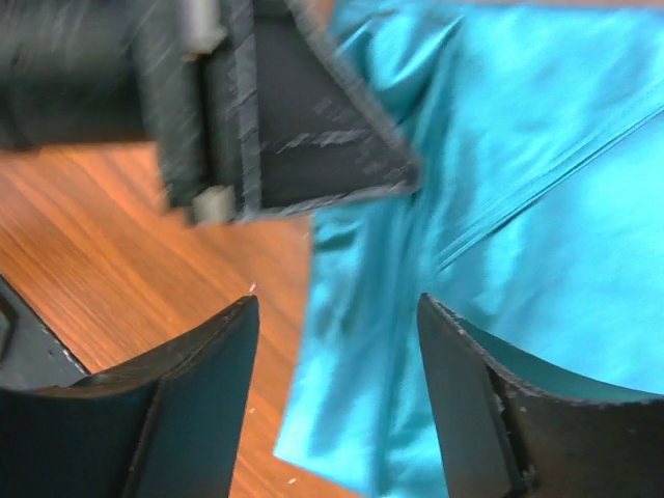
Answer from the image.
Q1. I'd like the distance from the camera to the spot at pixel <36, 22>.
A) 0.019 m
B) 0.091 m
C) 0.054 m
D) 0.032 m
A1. B

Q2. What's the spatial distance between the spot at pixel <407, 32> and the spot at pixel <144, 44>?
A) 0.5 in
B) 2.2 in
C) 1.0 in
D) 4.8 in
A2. D

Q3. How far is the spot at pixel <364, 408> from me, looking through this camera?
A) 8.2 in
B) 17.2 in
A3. A

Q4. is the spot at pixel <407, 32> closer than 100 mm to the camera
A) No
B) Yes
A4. A

